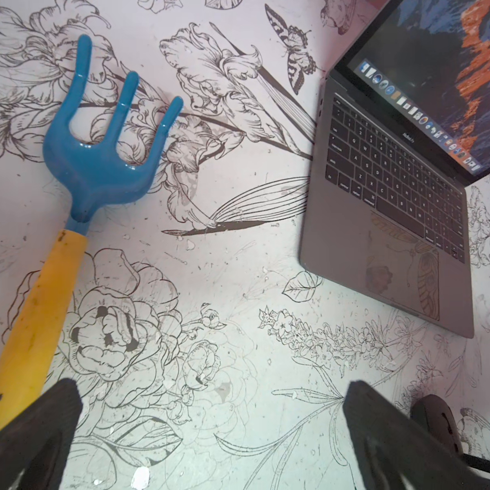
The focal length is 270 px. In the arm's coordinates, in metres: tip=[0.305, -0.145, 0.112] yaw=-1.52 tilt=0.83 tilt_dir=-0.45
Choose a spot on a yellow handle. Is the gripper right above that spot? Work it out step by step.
Yellow handle: pixel (16, 383)
Going straight down, the gripper lands at: (143, 354)
Gap right in the picture: about -0.066 m
Gap up in the picture: about -0.005 m
Picture right, in the arm's axes = (cos(yaw), sin(yaw)) = (cos(-1.52), sin(-1.52)) = (0.051, -0.999)
Picture up, in the arm's axes = (-sin(yaw), cos(yaw)) = (0.999, 0.051)
Move = gap right * picture right + gap up * picture up = -0.066 * (0.051, -0.999) + (-0.005) * (0.999, 0.051) = (-0.008, 0.066) m
New position = tip + move = (0.305, -0.145) + (-0.008, 0.066) = (0.297, -0.079) m
Distance to move = sqrt((-0.008)^2 + 0.066^2) = 0.066 m
Lined up (within 0.02 m)? 0.066 >= 0.02, so no
